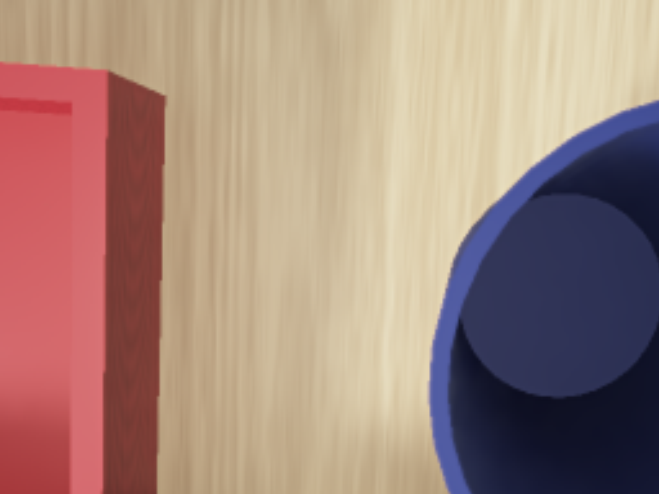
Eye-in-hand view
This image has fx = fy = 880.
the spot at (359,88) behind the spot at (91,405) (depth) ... 47 millimetres
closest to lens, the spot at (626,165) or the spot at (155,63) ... the spot at (626,165)
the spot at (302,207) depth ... 242 millimetres
